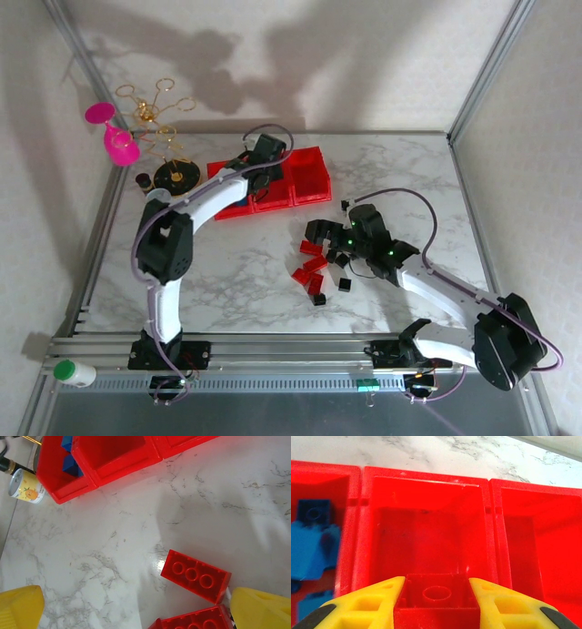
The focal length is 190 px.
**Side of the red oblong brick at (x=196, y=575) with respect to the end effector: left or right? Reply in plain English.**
The red oblong brick at (x=196, y=575) lies to the gripper's right.

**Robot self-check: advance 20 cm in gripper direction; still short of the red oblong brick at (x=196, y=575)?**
No.

